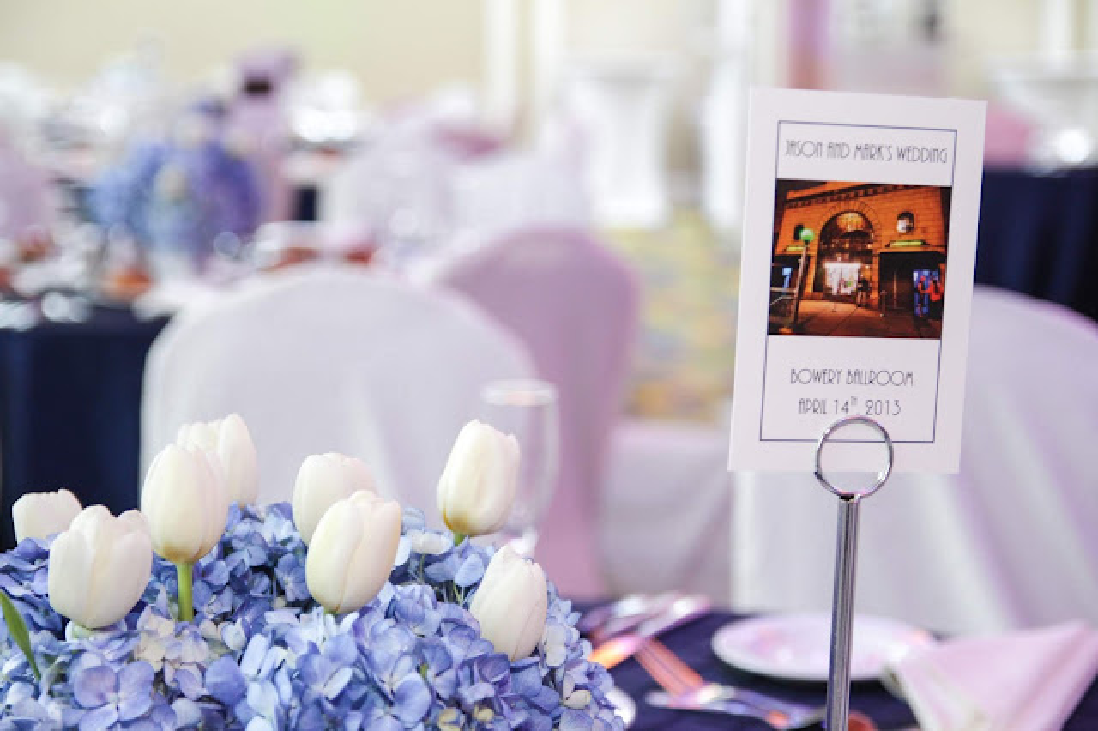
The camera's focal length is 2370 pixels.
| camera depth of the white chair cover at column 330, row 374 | 2.29 m. |
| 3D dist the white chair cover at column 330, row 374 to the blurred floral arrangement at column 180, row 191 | 1.35 m. |
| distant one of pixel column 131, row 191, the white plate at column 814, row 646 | Pixel column 131, row 191. |
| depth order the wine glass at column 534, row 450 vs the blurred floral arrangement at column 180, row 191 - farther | The blurred floral arrangement. |
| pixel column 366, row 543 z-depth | 1.23 m. |
